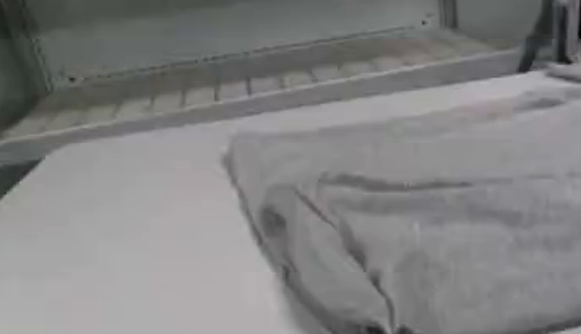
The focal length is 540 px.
[request] Distance of point x=253, y=33 relative to point x=419, y=127?
1. 0.873 m
2. 0.409 m
[reply] 1
[request] Which one is deeper in the image, point x=419, y=127 or point x=331, y=180?
1. point x=331, y=180
2. point x=419, y=127
[reply] 2
[request] Between point x=93, y=175 and point x=294, y=260, how far is it?
1. 0.285 m
2. 0.616 m
3. 1.330 m
4. 0.132 m
[reply] 1
[request] nearer the camera? point x=294, y=260 or point x=93, y=175
1. point x=93, y=175
2. point x=294, y=260
[reply] 2
[request] Verify: point x=253, y=33 has smaller depth from the camera than point x=208, y=81.
1. Yes
2. No
[reply] 2
[request] Compute the depth of point x=210, y=221 in camera coordinates.
1. 0.208 m
2. 0.373 m
3. 0.668 m
[reply] 2
[request] need distance point x=210, y=221 to point x=208, y=81
1. 1.302 m
2. 3.982 m
3. 2.277 m
4. 0.745 m
[reply] 4
